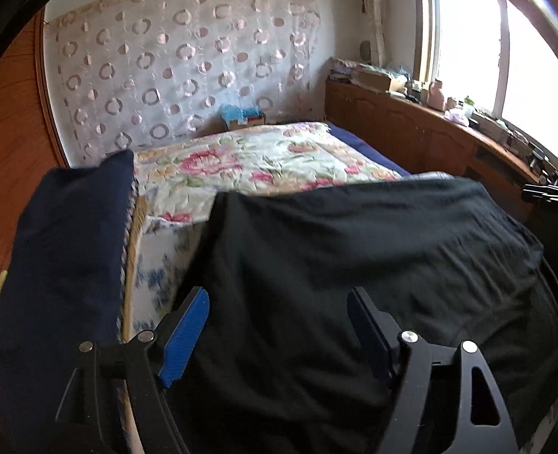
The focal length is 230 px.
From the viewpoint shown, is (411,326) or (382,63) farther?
(382,63)

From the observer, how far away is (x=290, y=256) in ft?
0.660

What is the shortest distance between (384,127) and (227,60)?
52.49 inches

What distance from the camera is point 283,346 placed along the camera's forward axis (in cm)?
14.1

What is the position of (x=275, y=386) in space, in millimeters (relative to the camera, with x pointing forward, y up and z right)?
(120, -102, -2)

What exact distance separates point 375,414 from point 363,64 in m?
2.119

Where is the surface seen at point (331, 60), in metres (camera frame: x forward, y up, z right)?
(1.708, 1.591, 0.498)

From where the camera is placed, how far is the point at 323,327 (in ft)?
0.500

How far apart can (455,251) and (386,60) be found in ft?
7.079

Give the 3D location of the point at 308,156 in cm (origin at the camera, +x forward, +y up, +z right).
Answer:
(99.1, 31.7, 13.4)

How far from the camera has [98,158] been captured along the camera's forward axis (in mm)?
1421

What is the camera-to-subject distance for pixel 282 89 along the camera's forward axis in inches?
68.89

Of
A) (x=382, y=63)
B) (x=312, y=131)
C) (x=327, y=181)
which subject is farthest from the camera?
(x=382, y=63)

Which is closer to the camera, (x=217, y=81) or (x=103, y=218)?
(x=103, y=218)

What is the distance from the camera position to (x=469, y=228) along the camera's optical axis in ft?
0.763

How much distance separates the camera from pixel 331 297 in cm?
17.1

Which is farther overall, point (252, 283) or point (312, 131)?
point (312, 131)

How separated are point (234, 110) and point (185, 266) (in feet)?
5.834

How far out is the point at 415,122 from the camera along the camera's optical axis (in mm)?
1211

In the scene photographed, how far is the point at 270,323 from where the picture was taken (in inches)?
6.05

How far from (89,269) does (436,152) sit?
5.316ft

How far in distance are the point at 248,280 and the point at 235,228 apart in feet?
0.194

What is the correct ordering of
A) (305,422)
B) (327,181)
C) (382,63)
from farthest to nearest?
1. (382,63)
2. (327,181)
3. (305,422)
